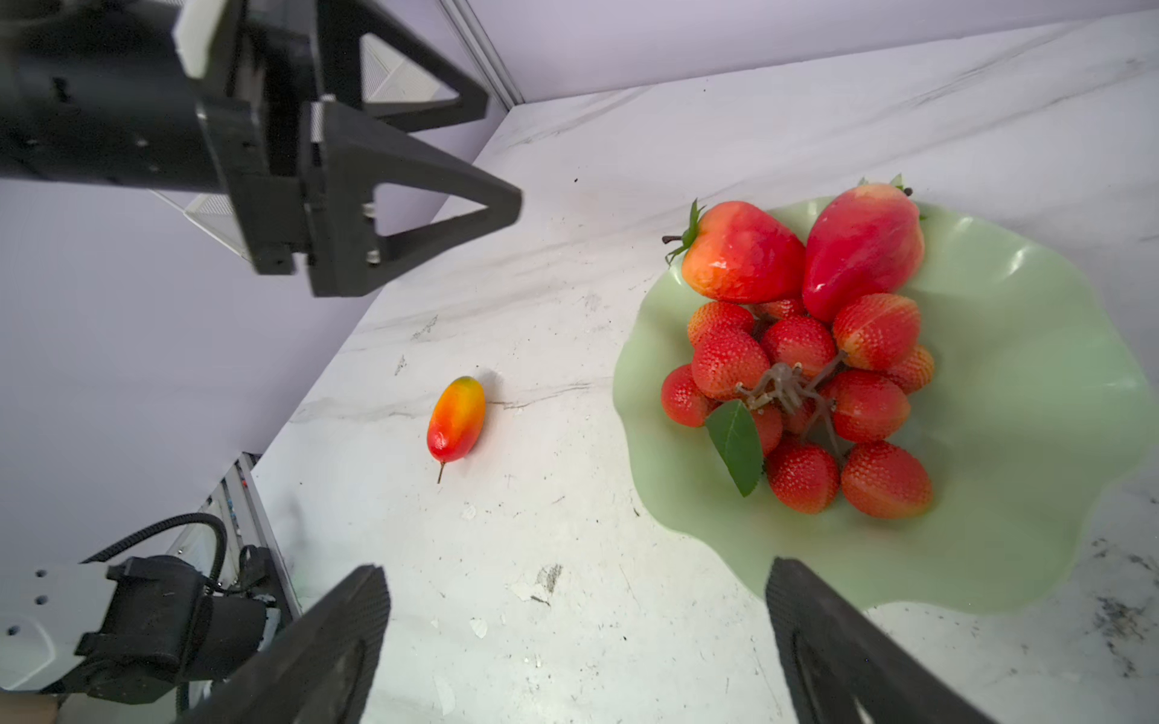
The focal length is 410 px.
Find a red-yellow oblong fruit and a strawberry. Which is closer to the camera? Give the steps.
Red-yellow oblong fruit: pixel (460, 408), depth: about 37.5 cm
Strawberry: pixel (887, 486), depth: about 19.6 cm
Comparison: 19.6 < 37.5
Answer: strawberry
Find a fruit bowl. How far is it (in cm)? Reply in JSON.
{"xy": [1032, 423], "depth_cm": 18.1}
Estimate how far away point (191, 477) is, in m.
0.600
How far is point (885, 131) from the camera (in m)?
0.334
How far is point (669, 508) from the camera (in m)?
0.225
